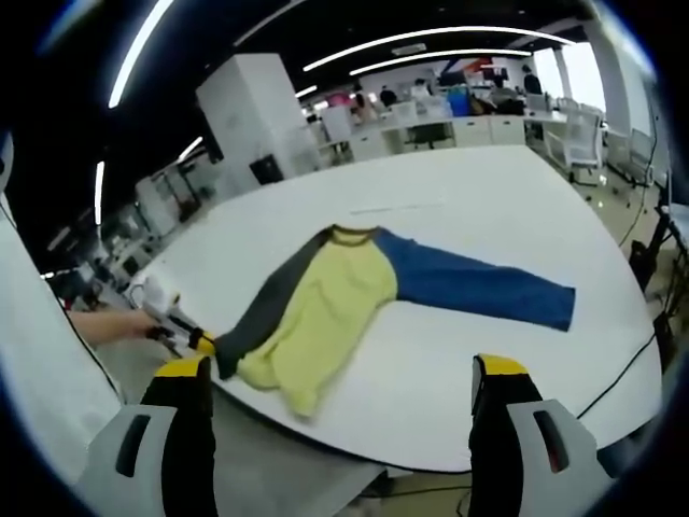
> Can you tell if the blue sleeve at [474, 288] is closer to the camera than the garment at [323, 302]? True or false?
true
> What distance separates the point at [502, 337] from the camera, in centimeters?
It's 23.9 centimetres away.
> Next, the distance between the point at [486, 126] and the blue sleeve at [474, 288]. Use centimeters.
224.8 centimetres or so.
> Tell me the distance from the camera to the point at [486, 126]. Use centimeters.
About 163.1 centimetres from the camera.
> the point at [441, 154] or the point at [374, 438] nearer to camera
It looks like the point at [374, 438] is nearer.
> Which of the two, the point at [417, 109] or the point at [323, 298], is further from the camera?
The point at [417, 109] is more distant.
> What's the depth of the point at [196, 214] in this frame, in centimeters?
Approximately 555.7 centimetres.
